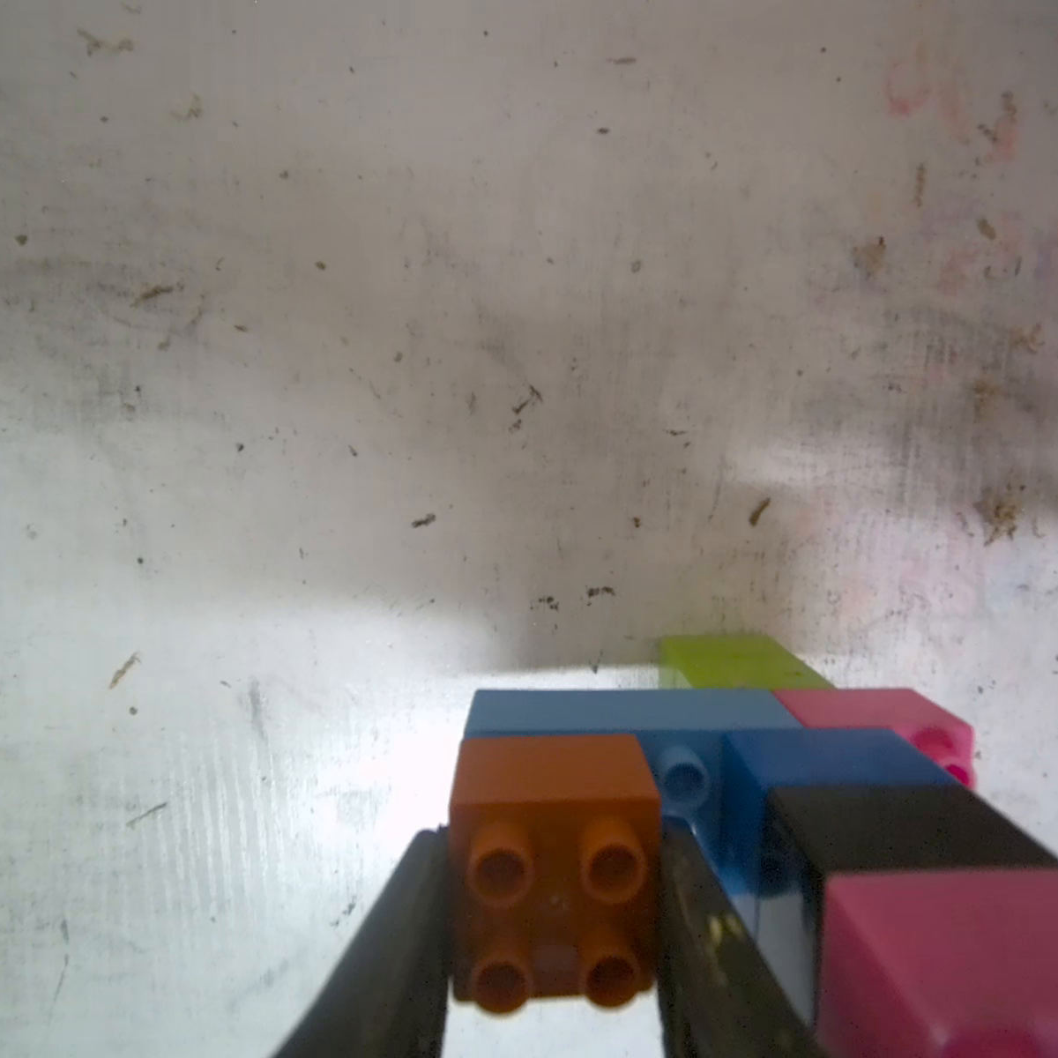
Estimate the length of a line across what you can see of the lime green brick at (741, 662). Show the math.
Physical size ≈ 3.8 cm
Edges: (660, 662), (803, 662)
Size in pixels = 803 - 660 = 143 px
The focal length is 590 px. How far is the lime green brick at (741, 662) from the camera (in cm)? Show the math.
Depth = focal length × physical size / size in pixels = 590 × 3.8 / 143 = 15.7 cm
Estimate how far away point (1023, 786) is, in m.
0.180
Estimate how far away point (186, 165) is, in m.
0.142
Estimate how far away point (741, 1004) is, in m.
0.062
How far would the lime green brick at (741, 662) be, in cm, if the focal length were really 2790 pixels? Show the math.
Depth = focal length × physical size / size in pixels = 2790 × 3.8 / 143 = 74.1 cm
